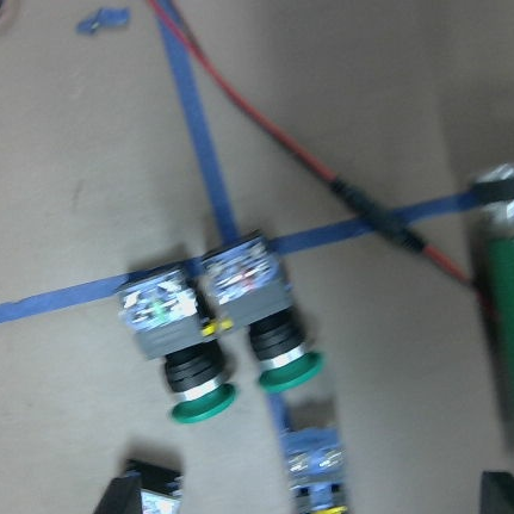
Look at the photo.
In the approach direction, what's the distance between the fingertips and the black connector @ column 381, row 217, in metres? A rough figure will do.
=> That'd be 0.14 m.
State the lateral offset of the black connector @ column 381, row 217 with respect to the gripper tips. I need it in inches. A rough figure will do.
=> 2 in to the right, approximately.
